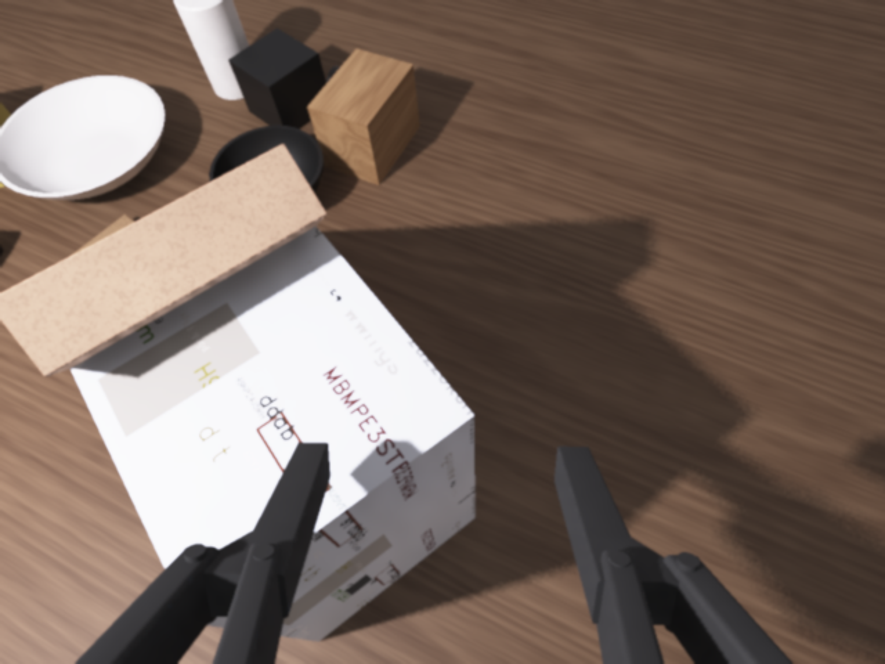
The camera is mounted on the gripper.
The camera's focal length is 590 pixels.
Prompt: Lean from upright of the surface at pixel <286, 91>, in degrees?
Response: Around 0°

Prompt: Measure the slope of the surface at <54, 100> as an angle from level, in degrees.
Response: Around 58°

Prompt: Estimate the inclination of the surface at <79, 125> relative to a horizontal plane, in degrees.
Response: Around 31°

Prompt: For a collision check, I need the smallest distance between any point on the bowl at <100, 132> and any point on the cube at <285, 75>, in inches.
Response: Around 2.4 in

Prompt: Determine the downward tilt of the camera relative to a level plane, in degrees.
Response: Around 61°

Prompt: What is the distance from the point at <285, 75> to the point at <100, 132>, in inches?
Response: Around 7.1 in

